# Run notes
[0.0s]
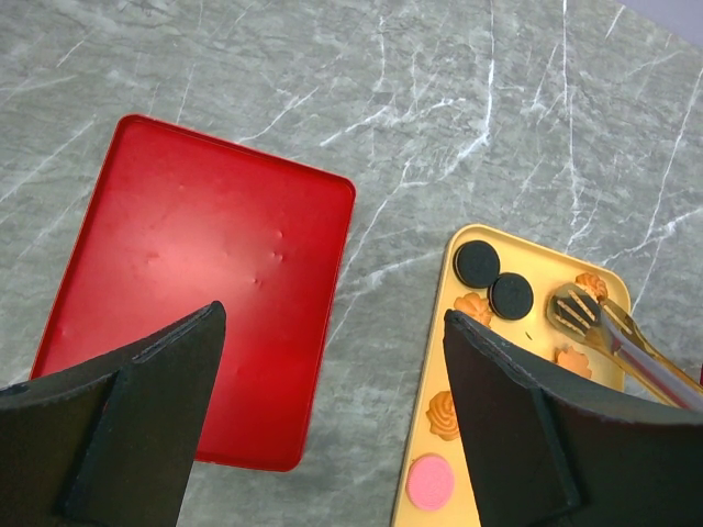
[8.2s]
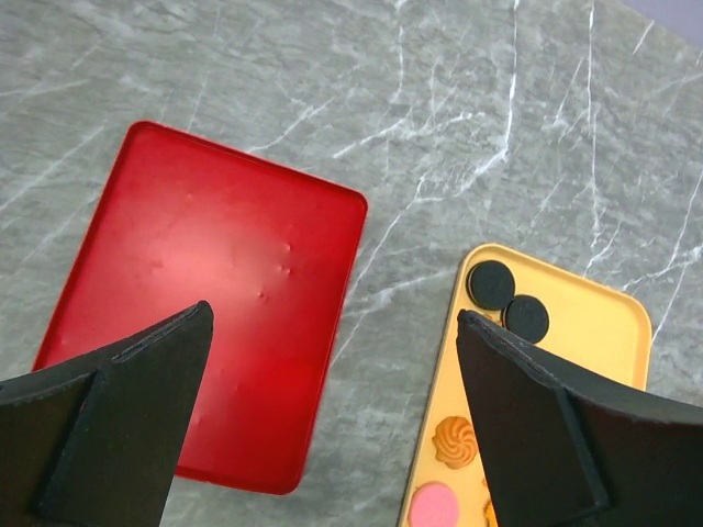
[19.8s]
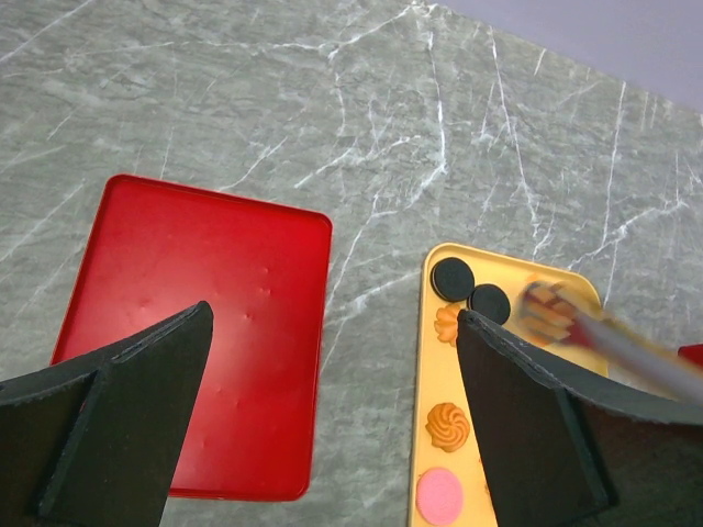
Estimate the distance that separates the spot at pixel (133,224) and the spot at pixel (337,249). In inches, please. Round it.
7
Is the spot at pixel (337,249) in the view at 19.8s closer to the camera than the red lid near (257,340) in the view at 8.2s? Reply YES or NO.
NO
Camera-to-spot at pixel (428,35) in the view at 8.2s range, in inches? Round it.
17
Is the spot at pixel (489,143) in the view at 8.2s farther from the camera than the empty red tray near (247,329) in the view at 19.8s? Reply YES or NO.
YES
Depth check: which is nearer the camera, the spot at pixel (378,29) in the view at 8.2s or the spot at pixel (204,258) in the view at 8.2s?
spot at pixel (204,258) in the view at 8.2s
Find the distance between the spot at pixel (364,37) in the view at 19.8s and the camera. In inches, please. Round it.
20
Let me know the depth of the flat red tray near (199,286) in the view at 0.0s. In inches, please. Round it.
13
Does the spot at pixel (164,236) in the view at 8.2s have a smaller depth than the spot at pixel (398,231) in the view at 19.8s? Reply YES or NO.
YES
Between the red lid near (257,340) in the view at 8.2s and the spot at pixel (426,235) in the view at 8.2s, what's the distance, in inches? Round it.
7
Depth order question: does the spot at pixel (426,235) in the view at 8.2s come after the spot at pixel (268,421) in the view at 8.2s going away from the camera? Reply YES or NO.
YES
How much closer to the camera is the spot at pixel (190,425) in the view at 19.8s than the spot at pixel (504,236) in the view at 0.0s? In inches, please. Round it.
4
